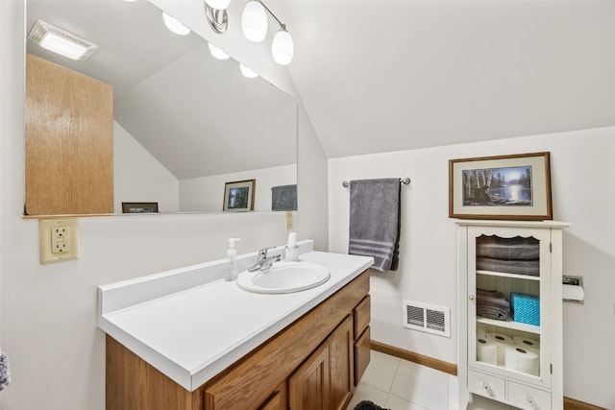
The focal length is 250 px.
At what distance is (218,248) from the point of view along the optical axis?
1.19 m

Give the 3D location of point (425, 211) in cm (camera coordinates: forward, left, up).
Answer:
(171, -80, -5)

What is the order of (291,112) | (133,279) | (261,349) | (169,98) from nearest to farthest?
1. (261,349)
2. (133,279)
3. (169,98)
4. (291,112)

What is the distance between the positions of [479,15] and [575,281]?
1412mm

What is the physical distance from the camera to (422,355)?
1.75 metres

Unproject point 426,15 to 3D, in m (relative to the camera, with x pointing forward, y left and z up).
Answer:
(1.17, -0.55, 0.88)

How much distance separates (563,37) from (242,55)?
4.80 ft

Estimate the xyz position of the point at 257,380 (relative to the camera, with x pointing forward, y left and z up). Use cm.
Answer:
(68, 14, -47)

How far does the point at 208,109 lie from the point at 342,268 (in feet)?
3.39

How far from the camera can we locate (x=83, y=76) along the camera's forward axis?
0.78 meters

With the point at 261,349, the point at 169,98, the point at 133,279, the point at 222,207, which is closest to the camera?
the point at 261,349

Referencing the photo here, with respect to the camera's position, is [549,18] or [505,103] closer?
[549,18]

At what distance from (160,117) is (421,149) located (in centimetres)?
153

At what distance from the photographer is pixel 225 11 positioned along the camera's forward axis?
1160mm

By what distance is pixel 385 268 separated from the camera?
68.1 inches

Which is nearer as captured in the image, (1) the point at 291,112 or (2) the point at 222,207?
(2) the point at 222,207

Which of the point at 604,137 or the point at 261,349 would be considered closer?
the point at 261,349

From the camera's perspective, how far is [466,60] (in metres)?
1.25

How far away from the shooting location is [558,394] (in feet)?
3.94

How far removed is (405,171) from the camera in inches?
69.7

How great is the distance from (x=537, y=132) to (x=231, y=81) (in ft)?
5.55

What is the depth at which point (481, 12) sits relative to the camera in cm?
109

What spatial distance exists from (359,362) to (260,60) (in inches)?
69.4
